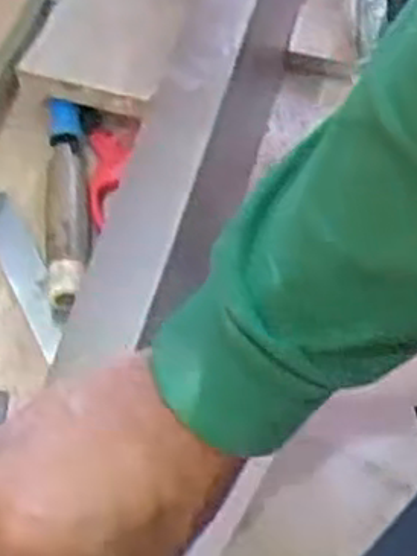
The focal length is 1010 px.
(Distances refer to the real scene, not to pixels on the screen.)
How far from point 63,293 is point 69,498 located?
0.317 metres

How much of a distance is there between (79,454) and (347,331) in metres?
0.107

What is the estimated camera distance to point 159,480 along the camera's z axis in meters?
0.368

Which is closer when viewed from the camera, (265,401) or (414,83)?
(414,83)

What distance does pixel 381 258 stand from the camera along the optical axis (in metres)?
0.337

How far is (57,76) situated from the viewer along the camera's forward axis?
72.4 centimetres

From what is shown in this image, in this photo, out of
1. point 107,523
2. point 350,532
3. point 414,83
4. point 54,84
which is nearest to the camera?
point 414,83

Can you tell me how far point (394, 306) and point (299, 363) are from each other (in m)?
0.040

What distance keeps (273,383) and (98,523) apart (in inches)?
3.13

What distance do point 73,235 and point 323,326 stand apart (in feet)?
1.155

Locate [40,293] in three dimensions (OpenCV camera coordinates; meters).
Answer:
(-0.110, 0.011, 0.685)

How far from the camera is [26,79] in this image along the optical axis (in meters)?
0.734

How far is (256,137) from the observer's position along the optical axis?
76.0cm

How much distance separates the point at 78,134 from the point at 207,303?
39.8 centimetres

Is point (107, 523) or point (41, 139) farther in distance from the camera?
point (41, 139)

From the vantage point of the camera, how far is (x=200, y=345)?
369mm

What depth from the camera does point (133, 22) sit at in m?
0.762

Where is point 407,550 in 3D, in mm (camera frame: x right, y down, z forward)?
(61, 83, 300)

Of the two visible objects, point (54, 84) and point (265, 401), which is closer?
point (265, 401)

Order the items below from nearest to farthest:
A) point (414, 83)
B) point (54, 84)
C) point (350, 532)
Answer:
point (414, 83) < point (350, 532) < point (54, 84)

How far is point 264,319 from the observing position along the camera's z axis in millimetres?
353

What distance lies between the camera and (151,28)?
0.767m

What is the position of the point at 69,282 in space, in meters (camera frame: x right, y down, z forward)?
(-0.088, 0.004, 0.665)
